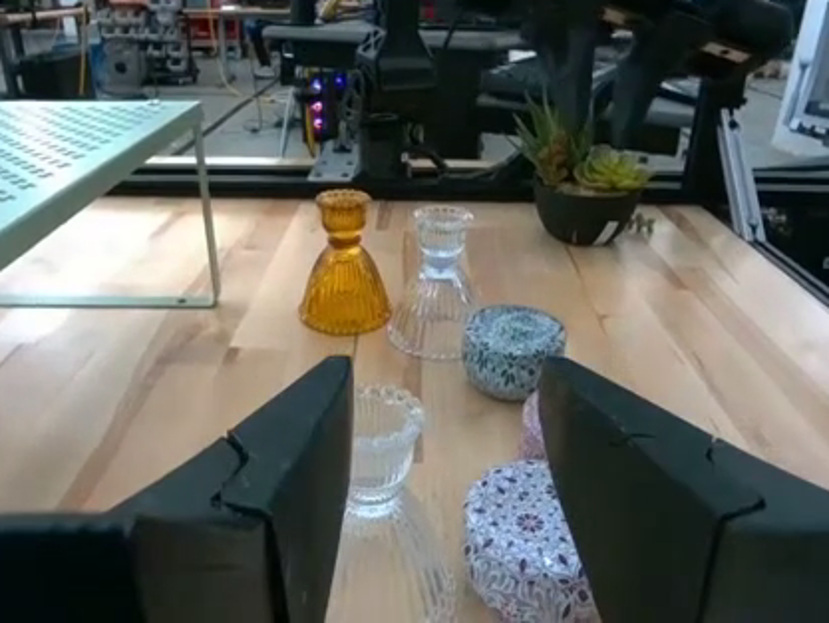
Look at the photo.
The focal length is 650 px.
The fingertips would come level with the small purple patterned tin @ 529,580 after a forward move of 91 mm.
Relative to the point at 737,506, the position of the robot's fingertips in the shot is higher.
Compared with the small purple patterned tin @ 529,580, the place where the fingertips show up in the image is higher.
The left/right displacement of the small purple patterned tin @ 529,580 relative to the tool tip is 42 mm to the right.
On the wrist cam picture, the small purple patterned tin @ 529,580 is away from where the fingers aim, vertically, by 136 mm down.
